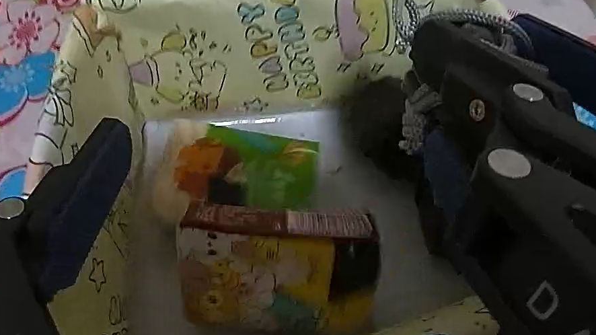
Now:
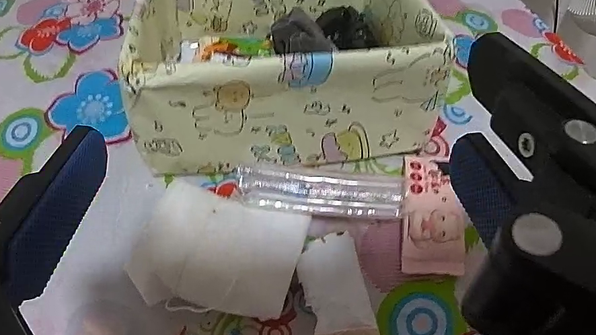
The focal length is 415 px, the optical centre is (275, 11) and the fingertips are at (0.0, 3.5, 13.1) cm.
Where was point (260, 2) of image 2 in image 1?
[275, 72]
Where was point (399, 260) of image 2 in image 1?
out of view
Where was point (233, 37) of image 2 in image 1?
[229, 123]
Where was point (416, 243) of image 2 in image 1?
out of view
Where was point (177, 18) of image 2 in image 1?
[133, 95]
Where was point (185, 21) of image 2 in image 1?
[148, 97]
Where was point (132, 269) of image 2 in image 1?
out of view
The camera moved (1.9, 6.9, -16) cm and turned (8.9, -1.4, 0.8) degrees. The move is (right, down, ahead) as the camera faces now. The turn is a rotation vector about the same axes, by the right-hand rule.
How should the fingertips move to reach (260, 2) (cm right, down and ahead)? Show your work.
Same point in image 1: (275, 72)
Lens distortion: small
Without the rotation = (275, 72) rotated by (-8.9, 1.4, -0.8) degrees = (287, 140)
Disparity in y = 140 - 2 = 138 px
Pixels from centre = 140 - 11 = 129 px
Depth = (focal length * move down - pixels from centre * move ahead) / disparity = (415 * 6.9 - 129 * (-16)) / 138 = (2863.5 - (-2064)) / 138 = 4927.5 / 138 = 35.7 cm
Right of the camera = (x - centre x) * depth / focal length = (260 - 275) * 35.7 / 415 = -1.3 cm
Down from the camera = (y - centre y) * depth / focal length = (2 - 11) * 35.7 / 415 = -0.8 cm
From the fingertips = (right, down, depth) - fingertips = (-1.3, -0.8, 35.7) - (0.0, 3.5, 13.1) = (-1.3, -4.3, 22.6) cm
Between the fingers? no
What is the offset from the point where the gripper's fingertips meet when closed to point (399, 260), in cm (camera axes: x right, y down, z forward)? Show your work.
Same point in image 1: out of view, so can't triangulate
Depth ~ 20.5 cm
Right of the camera ~ 7.3 cm
Down from the camera ~ 14.7 cm
From the fingertips = (right, down, depth) - fingertips = (7.3, 14.7, 20.5) - (0.0, 3.5, 13.1) = (7.3, 11.2, 7.4) cm
Between the fingers? no
